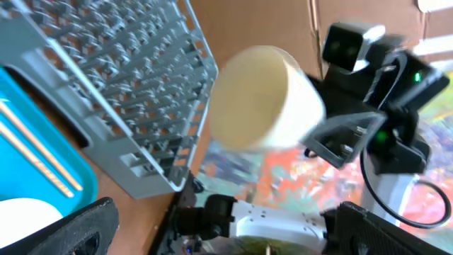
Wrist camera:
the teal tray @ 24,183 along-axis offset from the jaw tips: 16 cm
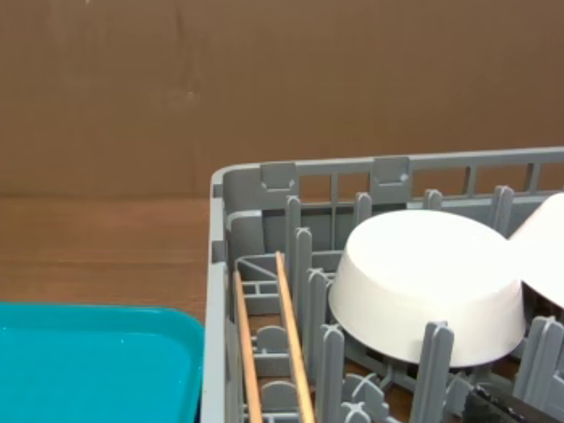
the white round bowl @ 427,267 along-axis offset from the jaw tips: 19 cm
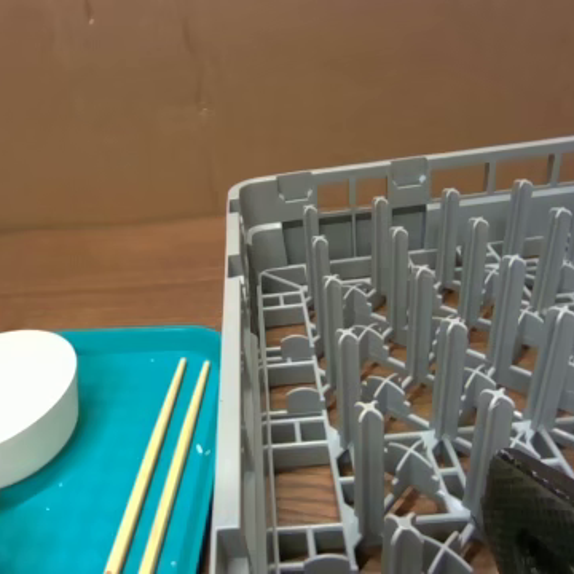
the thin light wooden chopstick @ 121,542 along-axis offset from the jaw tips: 12 cm
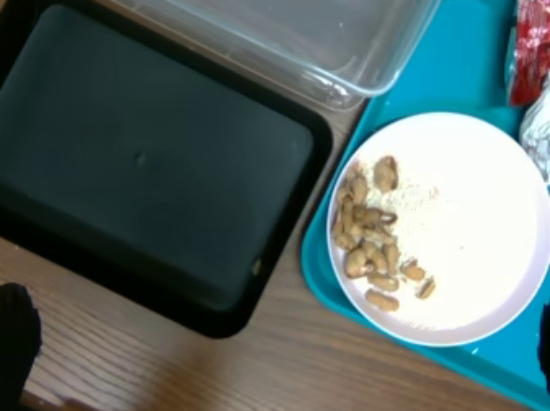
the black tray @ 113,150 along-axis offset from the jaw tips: 31 cm
